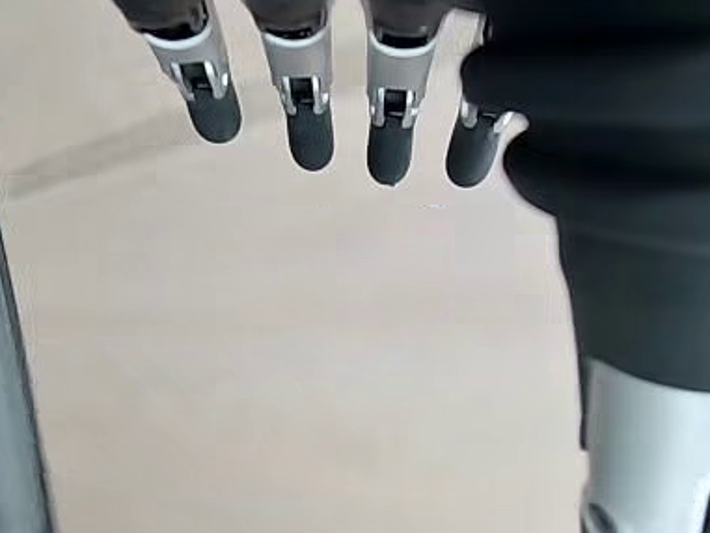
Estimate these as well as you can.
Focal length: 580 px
* **direct distance the surface at <679, 360>–the surface at <397, 461> (cm):** 36
* **camera proximity the surface at <679, 360> vs the surface at <300, 66>:** surface at <679, 360>
* **depth excess of the surface at <254, 110> over the surface at <660, 299> (cm):** 38
* **the surface at <267, 381> depth (from camera) (cm):** 47
* **the surface at <707, 496> depth (from camera) (cm):** 8
